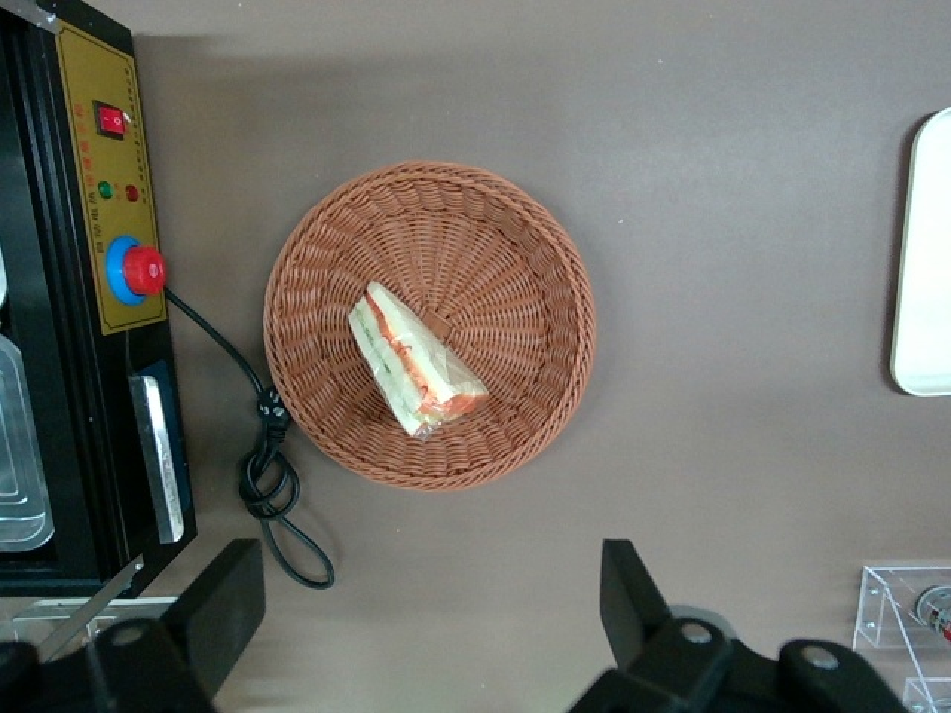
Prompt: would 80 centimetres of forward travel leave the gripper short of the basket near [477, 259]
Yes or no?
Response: no

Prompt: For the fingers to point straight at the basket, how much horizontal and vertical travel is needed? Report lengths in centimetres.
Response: right by 1.3 centimetres, up by 8.6 centimetres

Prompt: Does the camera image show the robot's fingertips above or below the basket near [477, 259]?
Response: below

